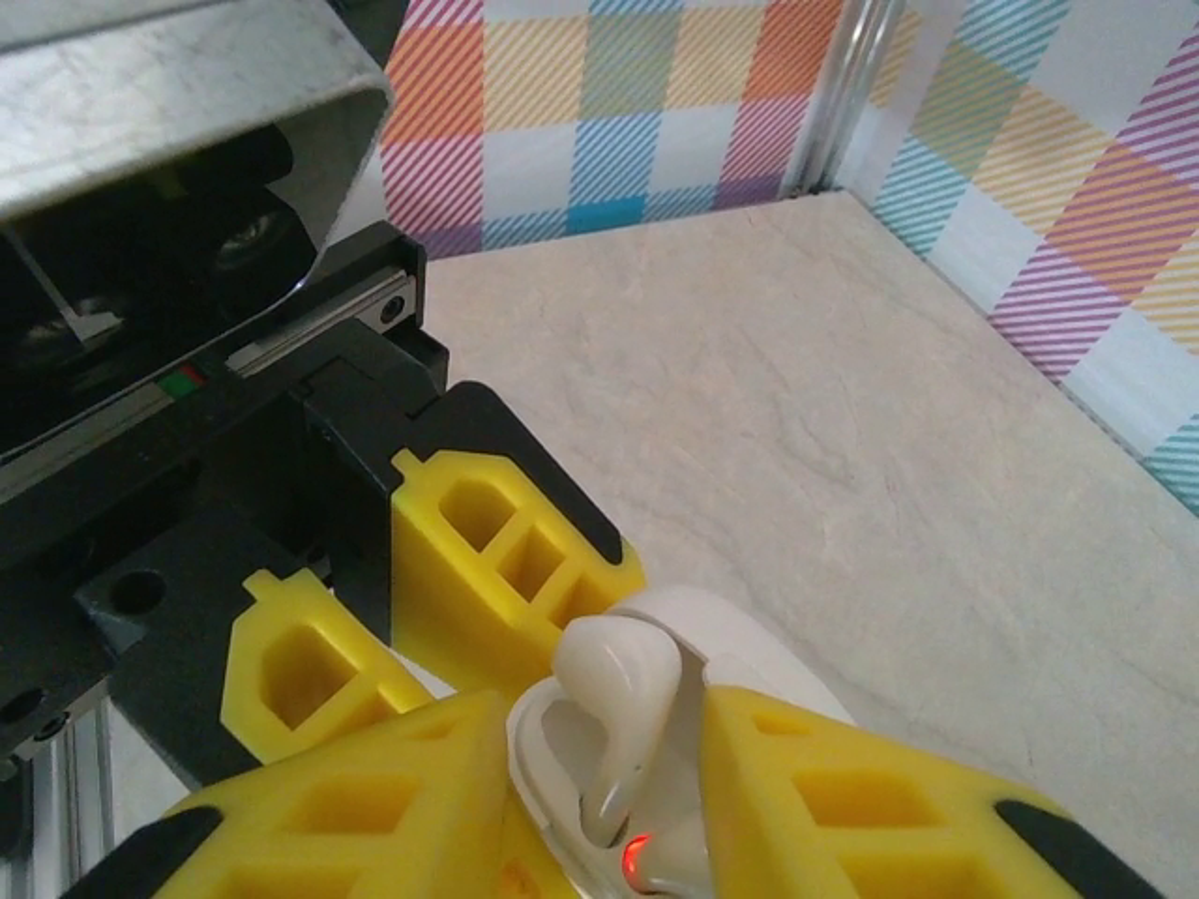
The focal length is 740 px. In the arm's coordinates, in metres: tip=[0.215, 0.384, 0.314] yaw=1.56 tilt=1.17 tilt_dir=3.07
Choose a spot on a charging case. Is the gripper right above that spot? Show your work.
Charging case: at (555, 740)
Going straight down, the gripper lands at: (602, 729)
Gap right in the image ≈ -0.006 m
Gap up in the image ≈ 0.001 m
Image right, in the arm's axes = (cos(yaw), sin(yaw)) = (cos(1.56), sin(1.56)) = (0.011, 1.000)
Image up, in the arm's axes = (-sin(yaw), cos(yaw)) = (-1.000, 0.011)
Move = gap right × image right + gap up × image up = -0.006 × (0.011, 1.000) + 0.001 × (-1.000, 0.011) = (-0.001, -0.006) m
New position = tip + move = (0.215, 0.384) + (-0.001, -0.006) = (0.214, 0.378) m
Distance to move = √((-0.001)² + (-0.006)²) = 0.006 m
Lined up (within 0.02 m)? 0.006 < 0.02, so yes
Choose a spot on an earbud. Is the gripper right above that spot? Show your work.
Earbud: at (619, 665)
Going straight down, the gripper lands at: (602, 729)
Gap right in the image ≈ 0.000 m
Gap up in the image ≈ 0.005 m
Image right, in the arm's axes = (cos(yaw), sin(yaw)) = (cos(1.56), sin(1.56)) = (0.011, 1.000)
Image up, in the arm's axes = (-sin(yaw), cos(yaw)) = (-1.000, 0.011)
Move = gap right × image right + gap up × image up = 0.000 × (0.011, 1.000) + 0.005 × (-1.000, 0.011) = (-0.005, 0.000) m
New position = tip + move = (0.215, 0.384) + (-0.005, 0.000) = (0.210, 0.384) m
Distance to move = √((-0.005)² + 0.000²) = 0.005 m
Lined up (within 0.02 m)? 0.005 < 0.02, so yes
